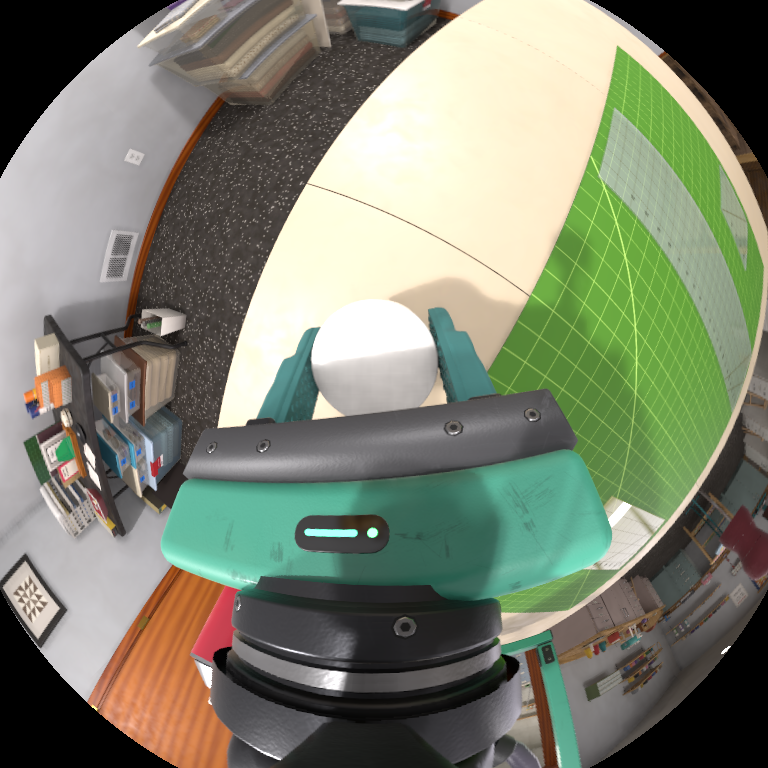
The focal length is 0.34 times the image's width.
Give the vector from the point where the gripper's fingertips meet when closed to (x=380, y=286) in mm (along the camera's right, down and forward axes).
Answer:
(2, -43, 40)

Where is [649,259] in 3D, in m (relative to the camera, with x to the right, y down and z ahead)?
(0.278, -0.130, 0.150)

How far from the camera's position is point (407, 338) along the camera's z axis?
0.115 m

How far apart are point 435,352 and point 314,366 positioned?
0.187ft

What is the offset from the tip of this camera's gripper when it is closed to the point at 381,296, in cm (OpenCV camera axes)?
(0.3, -3.6, 4.2)

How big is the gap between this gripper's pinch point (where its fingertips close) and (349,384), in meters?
0.042

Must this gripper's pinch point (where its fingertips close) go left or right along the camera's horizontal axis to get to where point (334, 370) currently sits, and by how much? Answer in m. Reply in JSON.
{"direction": "left", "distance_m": 0.019}

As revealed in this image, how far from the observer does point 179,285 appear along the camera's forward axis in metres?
1.082

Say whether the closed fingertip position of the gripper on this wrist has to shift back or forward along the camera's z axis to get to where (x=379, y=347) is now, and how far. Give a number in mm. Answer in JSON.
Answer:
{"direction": "back", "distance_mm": 32}

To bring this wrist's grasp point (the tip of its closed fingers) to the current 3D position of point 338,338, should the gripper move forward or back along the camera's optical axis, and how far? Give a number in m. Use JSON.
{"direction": "back", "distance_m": 0.032}

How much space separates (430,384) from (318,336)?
0.057m

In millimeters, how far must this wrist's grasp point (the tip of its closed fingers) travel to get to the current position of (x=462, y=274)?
89

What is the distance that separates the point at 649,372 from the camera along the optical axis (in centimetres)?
18.6

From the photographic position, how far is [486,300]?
0.612 ft

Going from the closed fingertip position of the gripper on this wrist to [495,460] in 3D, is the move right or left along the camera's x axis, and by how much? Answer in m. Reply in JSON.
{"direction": "right", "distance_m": 0.029}

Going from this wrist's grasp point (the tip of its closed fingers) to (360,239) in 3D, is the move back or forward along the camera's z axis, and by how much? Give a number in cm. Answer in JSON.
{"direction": "forward", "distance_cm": 2.9}

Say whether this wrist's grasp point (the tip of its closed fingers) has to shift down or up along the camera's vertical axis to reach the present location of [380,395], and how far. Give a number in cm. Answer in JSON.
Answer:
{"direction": "down", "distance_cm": 3.6}

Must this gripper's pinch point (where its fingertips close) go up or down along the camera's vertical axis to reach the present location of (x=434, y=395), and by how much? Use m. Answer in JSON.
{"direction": "down", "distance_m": 0.040}

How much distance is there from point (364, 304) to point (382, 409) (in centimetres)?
5.0

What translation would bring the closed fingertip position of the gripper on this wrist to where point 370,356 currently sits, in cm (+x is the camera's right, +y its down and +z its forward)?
(-0.2, 1.8, -3.1)
